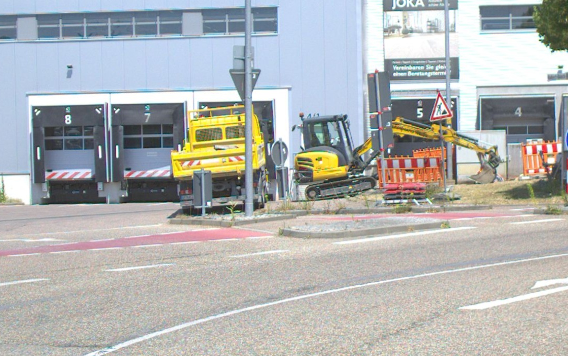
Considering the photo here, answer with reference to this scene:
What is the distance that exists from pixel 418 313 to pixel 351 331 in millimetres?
1884

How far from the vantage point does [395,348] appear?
1388 centimetres

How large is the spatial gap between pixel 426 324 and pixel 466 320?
0.59 metres

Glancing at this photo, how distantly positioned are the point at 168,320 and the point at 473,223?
15968mm

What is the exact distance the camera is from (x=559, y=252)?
25.3 meters

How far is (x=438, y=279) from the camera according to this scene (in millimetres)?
21089

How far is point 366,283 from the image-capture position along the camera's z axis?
66.6ft

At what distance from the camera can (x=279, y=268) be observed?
74.4ft

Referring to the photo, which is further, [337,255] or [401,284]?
[337,255]

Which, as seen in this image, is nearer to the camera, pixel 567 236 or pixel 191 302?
pixel 191 302

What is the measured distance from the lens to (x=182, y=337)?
1472 centimetres

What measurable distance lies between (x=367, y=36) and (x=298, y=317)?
6347cm

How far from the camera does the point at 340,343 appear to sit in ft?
46.8

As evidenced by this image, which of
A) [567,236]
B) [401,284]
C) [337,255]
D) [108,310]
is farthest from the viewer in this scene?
[567,236]

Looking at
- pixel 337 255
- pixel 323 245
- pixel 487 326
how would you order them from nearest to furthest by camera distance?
pixel 487 326 < pixel 337 255 < pixel 323 245

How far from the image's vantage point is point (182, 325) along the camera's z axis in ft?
51.5

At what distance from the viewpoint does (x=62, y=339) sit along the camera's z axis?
14659 millimetres

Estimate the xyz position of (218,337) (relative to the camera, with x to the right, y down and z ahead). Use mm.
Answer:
(-540, 1305, 14745)

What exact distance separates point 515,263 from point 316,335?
8.87 meters

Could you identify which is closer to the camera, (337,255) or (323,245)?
(337,255)

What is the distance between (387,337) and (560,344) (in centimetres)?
145

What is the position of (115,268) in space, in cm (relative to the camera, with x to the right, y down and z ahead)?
(-214, 115, 2270)

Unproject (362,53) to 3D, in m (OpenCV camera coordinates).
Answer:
(3.51, -5.50, 79.46)
